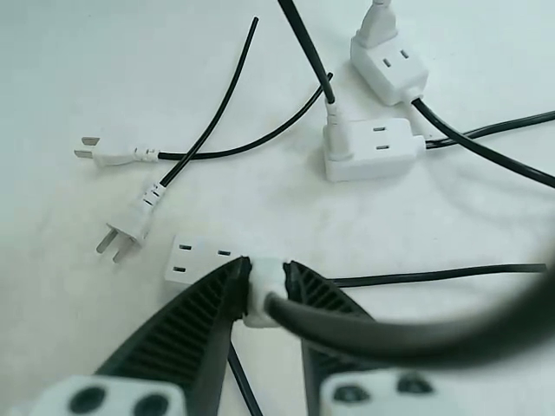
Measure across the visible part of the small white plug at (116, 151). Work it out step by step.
Real span ≈ 1.6 cm
Opposite edges: (114, 165), (118, 142)
Span in pixels = sqrt((118 - 114)^2 + (165 - 142)^2) = 23 px
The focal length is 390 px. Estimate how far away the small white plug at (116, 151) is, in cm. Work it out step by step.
Distance from the camera = focal length * real span / span in pixels = 390 * 1.6 / 23 = 27.1 cm
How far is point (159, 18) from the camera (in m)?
0.303
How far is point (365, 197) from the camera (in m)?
0.231
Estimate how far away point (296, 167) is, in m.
0.243
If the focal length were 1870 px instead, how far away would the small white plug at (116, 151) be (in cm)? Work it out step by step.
Distance from the camera = focal length * real span / span in pixels = 1870 * 1.6 / 23 = 130.1 cm
